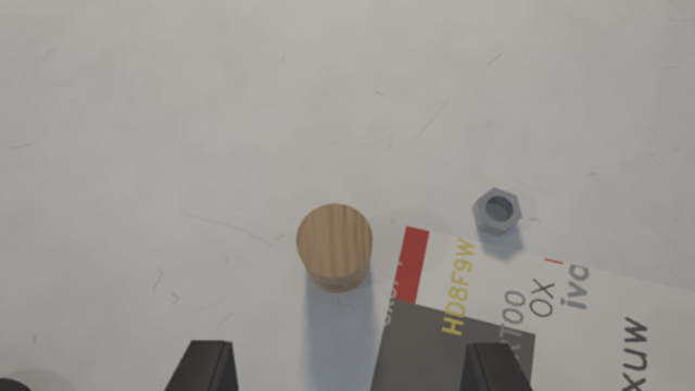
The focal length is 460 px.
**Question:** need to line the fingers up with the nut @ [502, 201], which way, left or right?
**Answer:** right

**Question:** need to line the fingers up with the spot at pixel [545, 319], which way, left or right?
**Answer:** right

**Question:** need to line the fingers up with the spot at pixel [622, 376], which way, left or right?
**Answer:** right

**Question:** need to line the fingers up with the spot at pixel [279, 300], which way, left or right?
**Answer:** left

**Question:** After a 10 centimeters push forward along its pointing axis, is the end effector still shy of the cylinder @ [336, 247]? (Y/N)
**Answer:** N

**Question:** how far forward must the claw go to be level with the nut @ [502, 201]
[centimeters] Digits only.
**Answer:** 10.5

